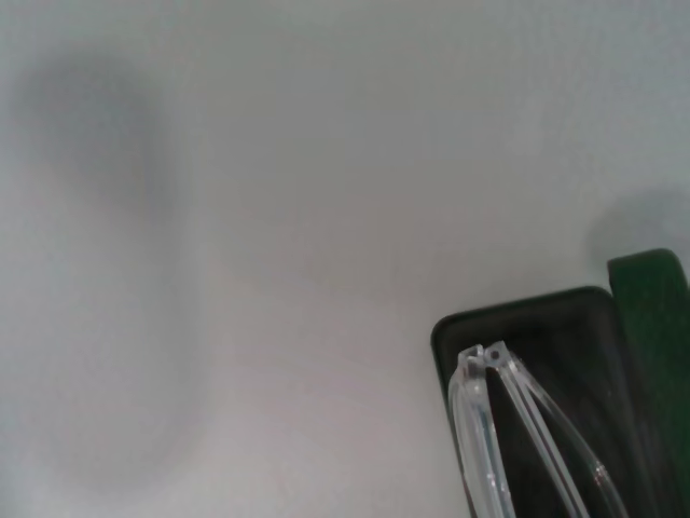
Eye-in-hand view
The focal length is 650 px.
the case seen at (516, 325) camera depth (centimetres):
23.8
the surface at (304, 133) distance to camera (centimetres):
27.8
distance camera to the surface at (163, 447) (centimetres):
25.4
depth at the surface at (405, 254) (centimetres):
26.3
